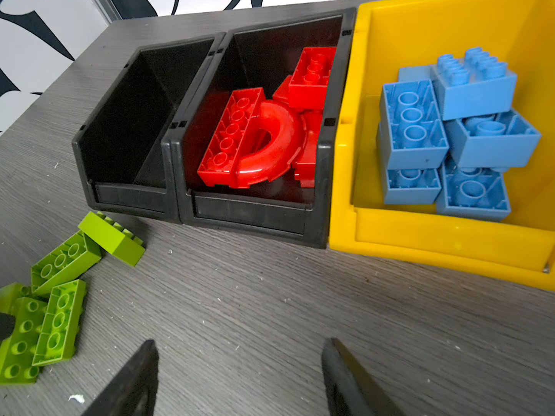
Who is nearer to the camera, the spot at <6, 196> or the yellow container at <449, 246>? The yellow container at <449, 246> is nearer the lens.
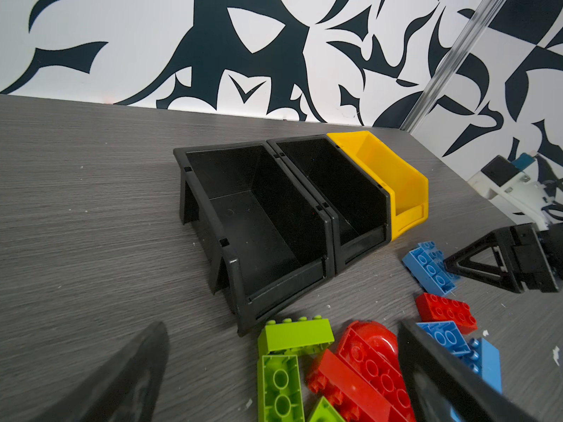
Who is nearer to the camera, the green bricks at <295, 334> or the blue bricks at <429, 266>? The green bricks is nearer the lens.
